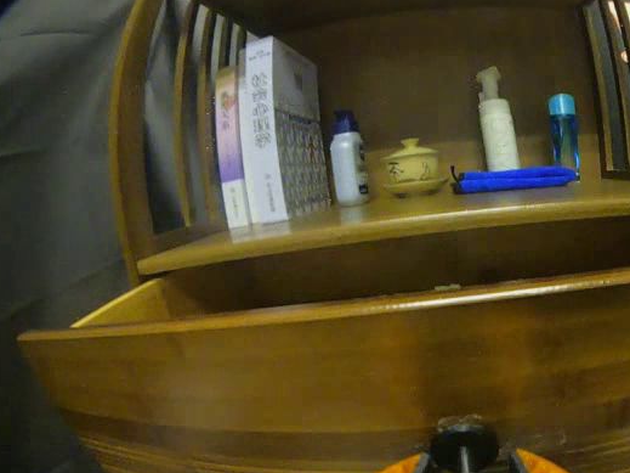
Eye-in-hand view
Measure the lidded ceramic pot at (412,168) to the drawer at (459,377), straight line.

approximately 0.385 meters

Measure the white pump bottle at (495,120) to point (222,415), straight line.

approximately 0.480 meters

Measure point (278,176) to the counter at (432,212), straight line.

approximately 0.208 meters

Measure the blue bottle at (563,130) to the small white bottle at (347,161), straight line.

approximately 0.277 meters

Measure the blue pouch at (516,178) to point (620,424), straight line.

approximately 0.347 meters

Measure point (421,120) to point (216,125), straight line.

approximately 0.298 meters

